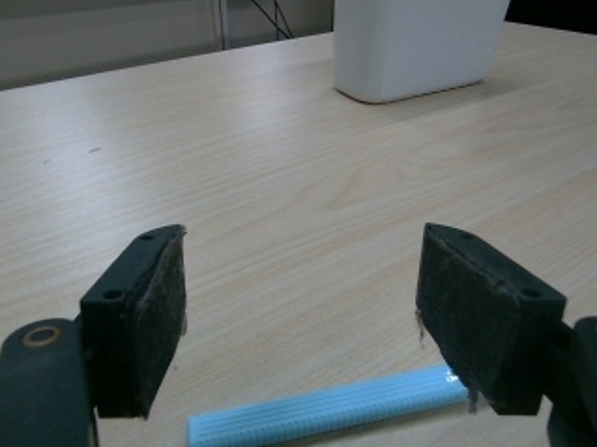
Verify: point column 212, row 25 has smaller depth from the camera than the ribbed handle seen at column 332, row 410.
no

If I drew a straight line from point column 410, row 129 to point column 266, row 333, how long would it be (inches)? Round it.
Roughly 9 inches in a straight line.

Quick one: point column 94, row 184 or point column 47, row 122, which is farther out from the camera?
Point column 47, row 122 is deeper.

Not the pixel distance, the real one: how far is point column 128, row 406 from point column 94, row 184 (inches)? Round it.
It's about 9 inches.

Let me check the distance from point column 212, row 25 to the ribbed handle seen at column 332, row 410. [inches] Round it.
It comes to 66 inches.

